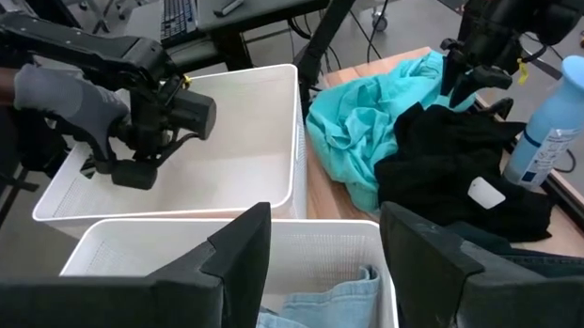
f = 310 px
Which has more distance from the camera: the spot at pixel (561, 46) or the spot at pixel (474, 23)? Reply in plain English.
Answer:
Looks like the spot at pixel (561, 46).
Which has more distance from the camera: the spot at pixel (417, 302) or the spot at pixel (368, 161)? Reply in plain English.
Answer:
Looks like the spot at pixel (368, 161).
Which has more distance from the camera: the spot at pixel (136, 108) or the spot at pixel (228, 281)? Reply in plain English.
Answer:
Looks like the spot at pixel (136, 108).
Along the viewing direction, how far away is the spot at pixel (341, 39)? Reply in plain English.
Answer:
Somewhere near 265.5 cm.
